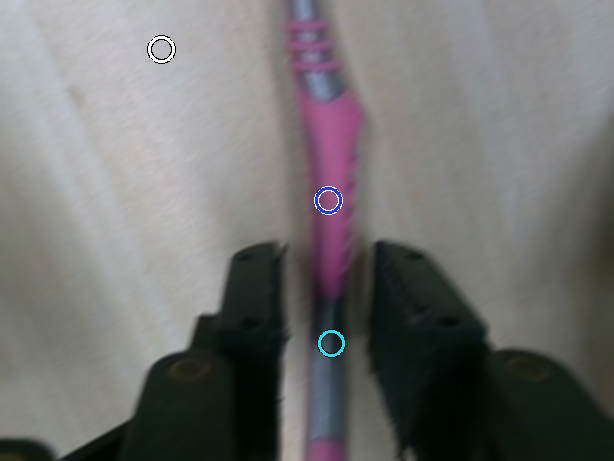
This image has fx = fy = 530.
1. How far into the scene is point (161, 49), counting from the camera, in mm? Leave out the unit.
103
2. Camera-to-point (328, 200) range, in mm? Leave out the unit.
100
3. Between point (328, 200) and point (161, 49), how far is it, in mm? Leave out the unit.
44
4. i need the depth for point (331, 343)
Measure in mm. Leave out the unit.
101
